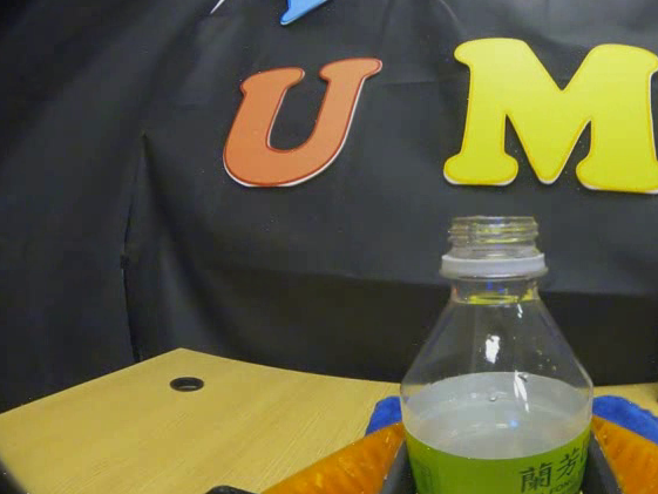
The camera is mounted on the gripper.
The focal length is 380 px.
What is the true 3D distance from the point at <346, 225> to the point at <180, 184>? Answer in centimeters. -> My estimate is 36.6 centimeters.
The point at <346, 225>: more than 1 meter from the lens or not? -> No
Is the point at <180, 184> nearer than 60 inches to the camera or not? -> Yes
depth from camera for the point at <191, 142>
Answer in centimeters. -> That's 68.1 centimeters.
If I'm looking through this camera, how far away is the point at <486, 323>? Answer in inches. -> Roughly 3.6 inches.
